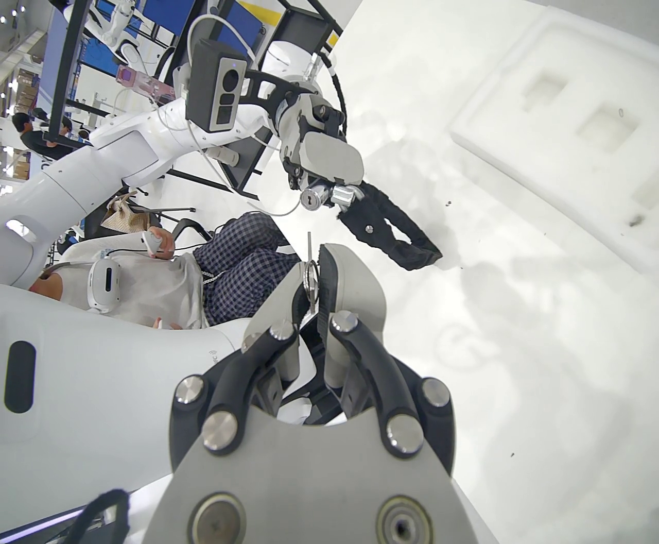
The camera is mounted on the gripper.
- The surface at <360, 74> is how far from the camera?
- The depth is 20.5 in.
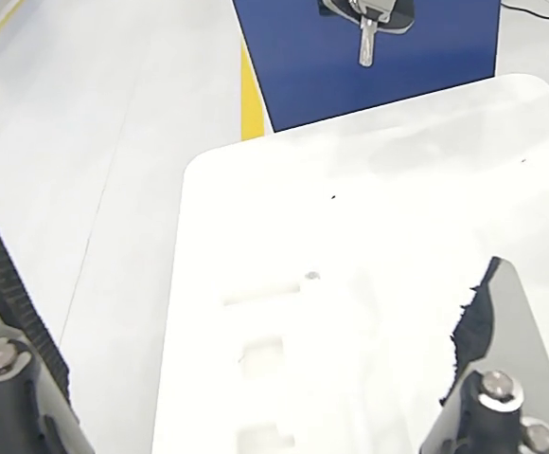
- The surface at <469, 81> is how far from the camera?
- The depth is 31.4 in.
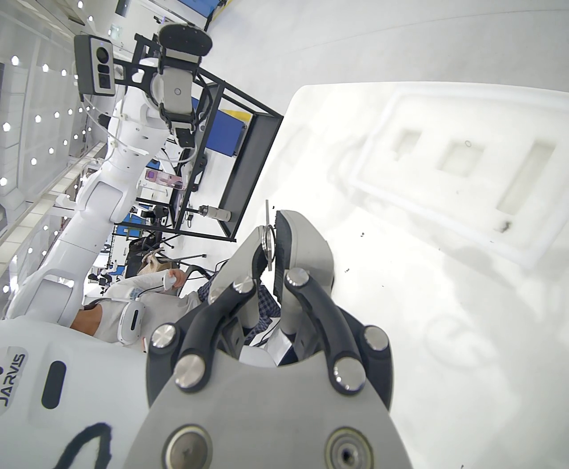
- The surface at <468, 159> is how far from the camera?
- The depth is 11.3 in.
